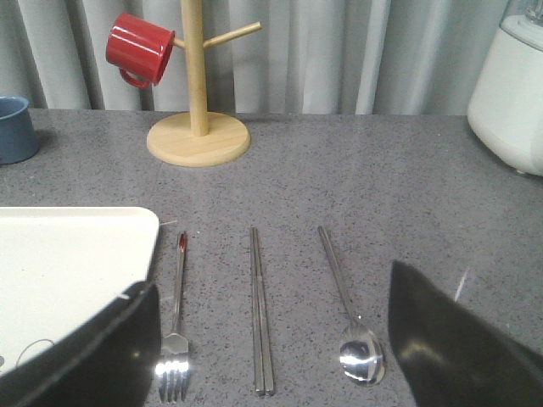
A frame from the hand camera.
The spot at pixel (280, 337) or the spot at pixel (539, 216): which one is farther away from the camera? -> spot at pixel (539, 216)
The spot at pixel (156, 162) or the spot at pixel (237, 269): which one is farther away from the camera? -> spot at pixel (156, 162)
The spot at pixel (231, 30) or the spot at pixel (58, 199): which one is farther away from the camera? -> spot at pixel (231, 30)
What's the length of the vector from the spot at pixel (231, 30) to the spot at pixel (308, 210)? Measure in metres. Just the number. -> 0.314
